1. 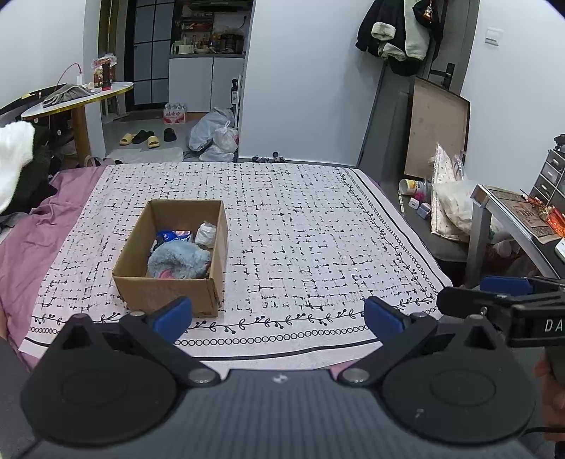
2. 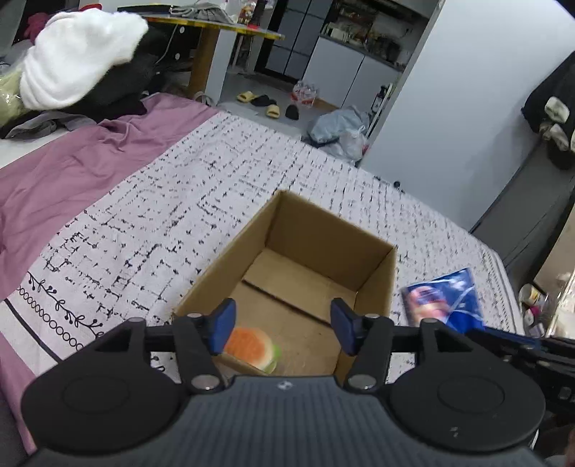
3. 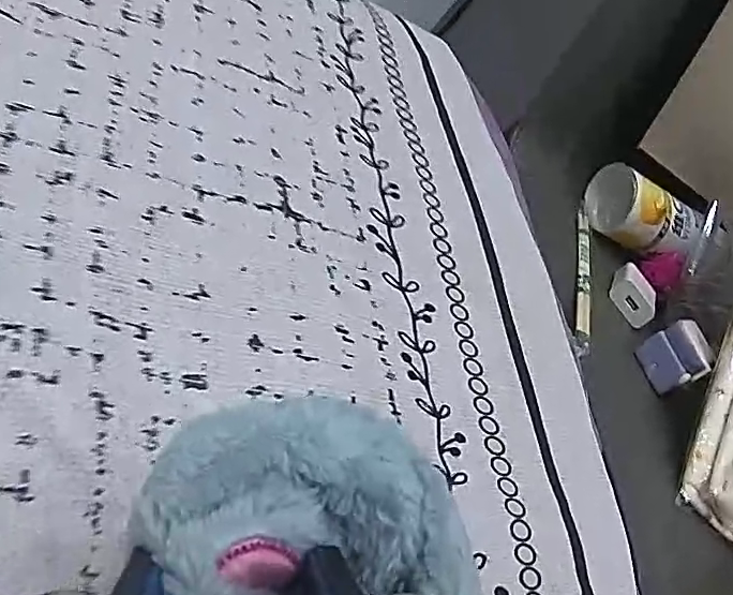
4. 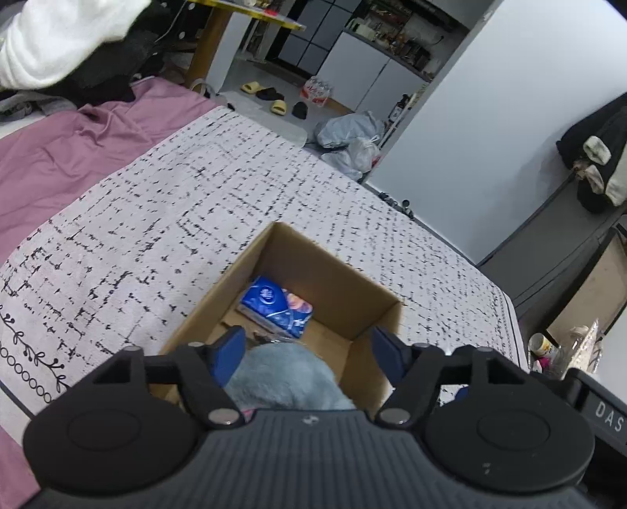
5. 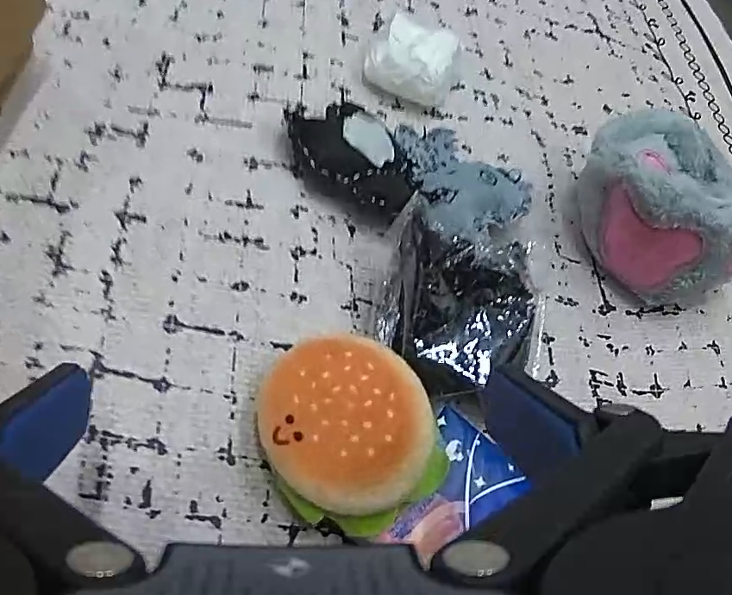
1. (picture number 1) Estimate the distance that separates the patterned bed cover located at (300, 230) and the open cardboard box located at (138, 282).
About 39.4 cm.
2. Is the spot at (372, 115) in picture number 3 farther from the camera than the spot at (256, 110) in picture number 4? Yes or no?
No.
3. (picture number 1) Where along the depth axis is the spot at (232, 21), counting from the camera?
About 226.4 cm.
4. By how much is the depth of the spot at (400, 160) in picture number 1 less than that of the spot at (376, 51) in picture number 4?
108.1 cm.
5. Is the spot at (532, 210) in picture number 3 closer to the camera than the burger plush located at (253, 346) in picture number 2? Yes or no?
No.
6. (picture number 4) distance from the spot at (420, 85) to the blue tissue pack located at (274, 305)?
About 260.1 cm.
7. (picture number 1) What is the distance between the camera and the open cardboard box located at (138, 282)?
About 32.8 cm.
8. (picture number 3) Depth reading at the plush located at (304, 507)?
About 15.2 cm.
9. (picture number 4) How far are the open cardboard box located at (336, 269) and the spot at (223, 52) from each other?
About 172.1 cm.
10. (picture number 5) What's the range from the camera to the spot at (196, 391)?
About 19.8 cm.
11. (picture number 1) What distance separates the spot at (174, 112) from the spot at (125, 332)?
About 286.4 cm.
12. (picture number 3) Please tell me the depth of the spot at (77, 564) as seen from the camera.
About 21.5 cm.
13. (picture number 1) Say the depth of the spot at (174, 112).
About 238.8 cm.
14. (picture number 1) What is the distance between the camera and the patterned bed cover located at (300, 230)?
About 62.4 cm.
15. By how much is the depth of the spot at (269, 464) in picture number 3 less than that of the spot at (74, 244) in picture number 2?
12.1 cm.
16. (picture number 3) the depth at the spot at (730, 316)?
About 55.7 cm.
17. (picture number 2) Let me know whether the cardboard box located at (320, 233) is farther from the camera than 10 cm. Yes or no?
Yes.
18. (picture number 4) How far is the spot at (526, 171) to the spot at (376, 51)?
About 165.6 cm.
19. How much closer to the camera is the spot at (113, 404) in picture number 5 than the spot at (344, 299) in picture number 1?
28.5 cm.
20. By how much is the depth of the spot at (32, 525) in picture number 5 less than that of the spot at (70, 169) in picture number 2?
29.4 cm.
